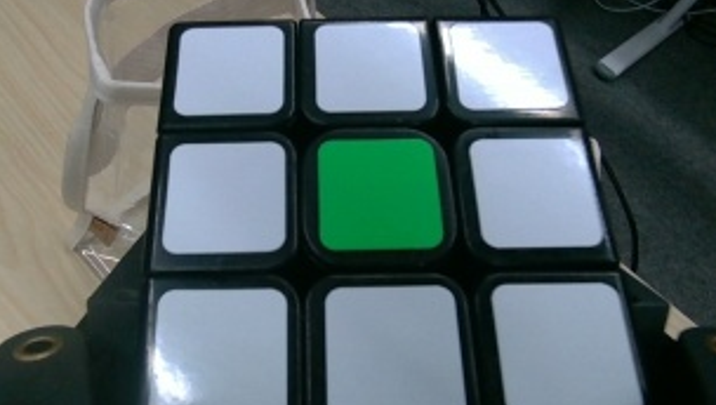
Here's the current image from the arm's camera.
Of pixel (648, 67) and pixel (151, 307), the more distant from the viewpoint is pixel (648, 67).
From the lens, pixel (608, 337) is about 2.8 in away.
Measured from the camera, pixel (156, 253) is 2.7 in away.
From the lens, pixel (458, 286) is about 2.8 in away.
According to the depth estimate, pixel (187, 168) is 2.9 in from the camera.
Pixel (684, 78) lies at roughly 67.0 in from the camera.
